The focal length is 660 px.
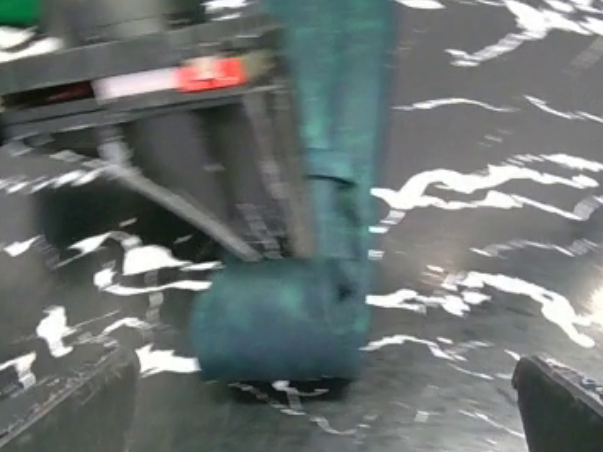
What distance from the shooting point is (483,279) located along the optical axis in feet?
0.871

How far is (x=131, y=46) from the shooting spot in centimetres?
21.5

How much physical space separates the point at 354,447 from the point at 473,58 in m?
0.197

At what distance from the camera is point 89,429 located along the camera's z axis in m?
0.117

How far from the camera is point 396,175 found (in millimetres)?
298

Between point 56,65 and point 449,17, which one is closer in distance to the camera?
point 56,65

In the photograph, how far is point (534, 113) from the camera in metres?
0.305

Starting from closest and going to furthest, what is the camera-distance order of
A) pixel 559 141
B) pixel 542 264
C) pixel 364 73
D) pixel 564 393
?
1. pixel 564 393
2. pixel 542 264
3. pixel 559 141
4. pixel 364 73

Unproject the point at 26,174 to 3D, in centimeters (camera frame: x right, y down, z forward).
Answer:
(-13.4, -2.5, 33.3)

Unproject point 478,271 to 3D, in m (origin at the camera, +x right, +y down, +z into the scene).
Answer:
(0.072, 0.019, 0.268)

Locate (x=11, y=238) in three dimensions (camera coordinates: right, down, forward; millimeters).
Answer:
(-134, 6, 313)

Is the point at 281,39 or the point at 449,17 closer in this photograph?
the point at 281,39

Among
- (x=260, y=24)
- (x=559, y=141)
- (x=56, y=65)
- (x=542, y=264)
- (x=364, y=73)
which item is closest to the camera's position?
(x=56, y=65)

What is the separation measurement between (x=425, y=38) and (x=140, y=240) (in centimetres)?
17.2

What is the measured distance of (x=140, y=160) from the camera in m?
0.251

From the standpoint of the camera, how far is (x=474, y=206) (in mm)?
284

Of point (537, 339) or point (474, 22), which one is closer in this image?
point (537, 339)

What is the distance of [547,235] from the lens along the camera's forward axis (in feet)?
0.891

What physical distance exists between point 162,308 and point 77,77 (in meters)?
0.103

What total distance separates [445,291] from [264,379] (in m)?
0.082

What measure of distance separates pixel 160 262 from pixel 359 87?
12.4 centimetres

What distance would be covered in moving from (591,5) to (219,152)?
0.700 feet

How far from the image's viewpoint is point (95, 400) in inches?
4.75
